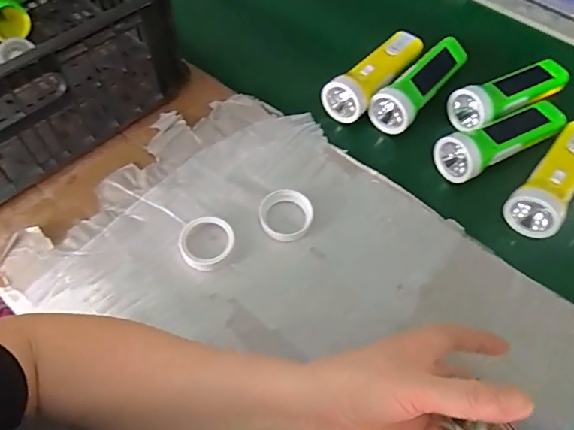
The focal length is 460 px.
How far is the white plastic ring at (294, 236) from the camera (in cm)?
47.7
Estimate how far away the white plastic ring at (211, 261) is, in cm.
45.7
